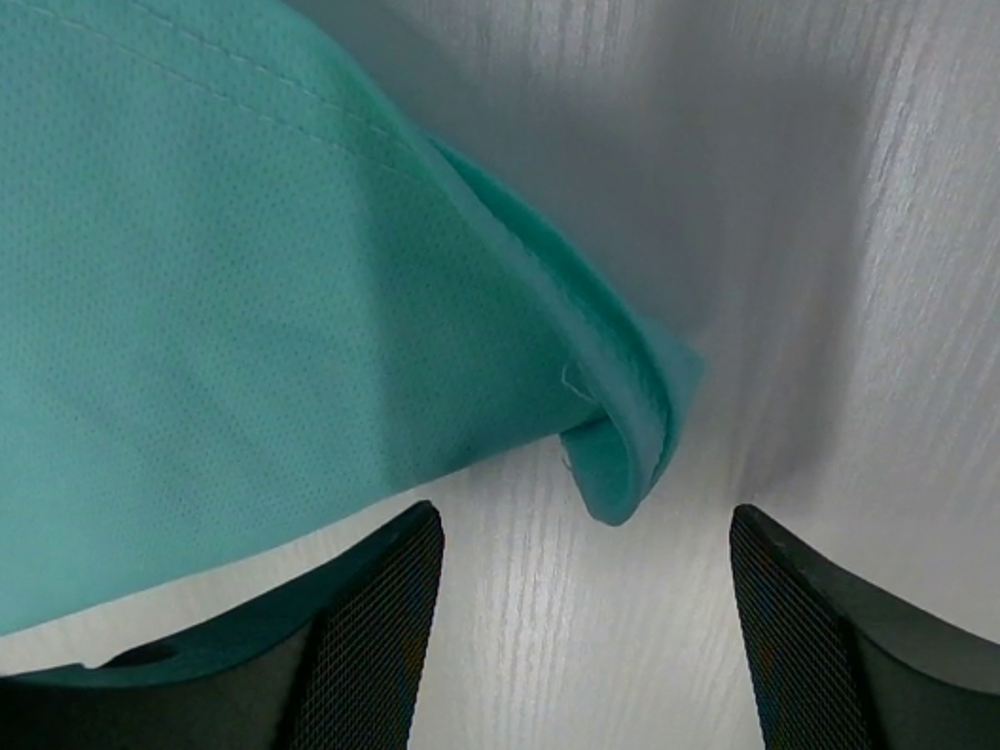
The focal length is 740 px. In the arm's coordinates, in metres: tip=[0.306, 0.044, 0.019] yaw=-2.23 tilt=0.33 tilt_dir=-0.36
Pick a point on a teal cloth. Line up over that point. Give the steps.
Teal cloth: at (271, 313)
Where the gripper would land: (585, 495)
Gap right in the picture ≈ -0.052 m
Gap up in the picture ≈ 0.044 m
Picture right, in the arm's axes = (cos(yaw), sin(yaw)) = (cos(-2.23), sin(-2.23)) = (-0.612, -0.790)
Picture up, in the arm's axes = (-sin(yaw), cos(yaw)) = (0.790, -0.612)
Move = gap right × picture right + gap up × picture up = -0.052 × (-0.612, -0.790) + 0.044 × (0.790, -0.612) = (0.067, 0.014) m
New position = tip + move = (0.306, 0.044) + (0.067, 0.014) = (0.373, 0.058) m
Length of the move = √(0.067² + 0.014²) = 0.068 m
Lined up before moving (within 0.02 m)? 0.068 ≥ 0.02, so no
